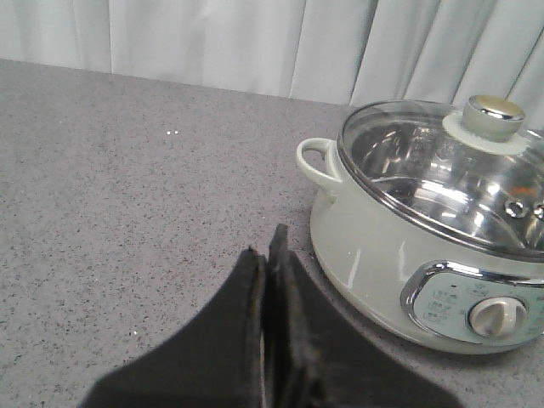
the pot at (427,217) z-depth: 12 inches
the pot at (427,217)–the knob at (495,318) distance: 4 inches
